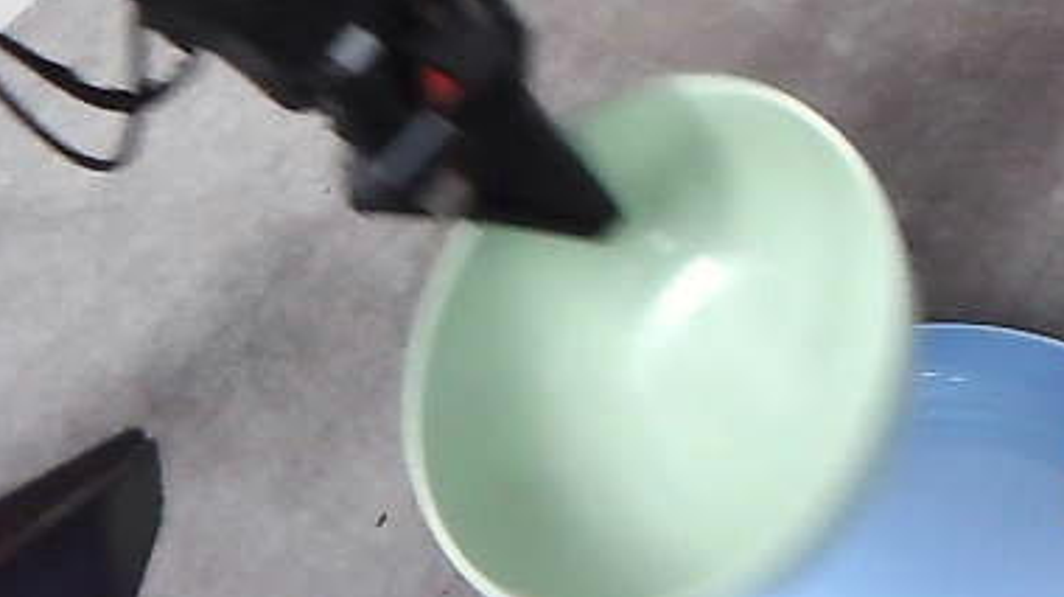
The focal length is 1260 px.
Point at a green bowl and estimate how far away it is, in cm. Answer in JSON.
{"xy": [651, 407], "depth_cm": 35.5}
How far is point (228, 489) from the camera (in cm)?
50.9
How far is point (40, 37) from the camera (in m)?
0.784
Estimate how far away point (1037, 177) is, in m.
0.469
